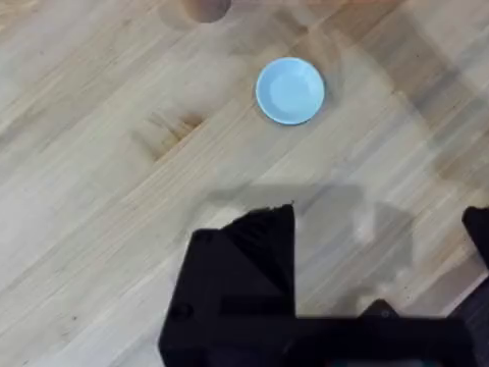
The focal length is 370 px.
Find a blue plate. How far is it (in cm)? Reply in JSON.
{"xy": [290, 88], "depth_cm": 43.5}
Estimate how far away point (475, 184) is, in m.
0.448
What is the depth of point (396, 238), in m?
0.437
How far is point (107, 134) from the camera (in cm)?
42.1
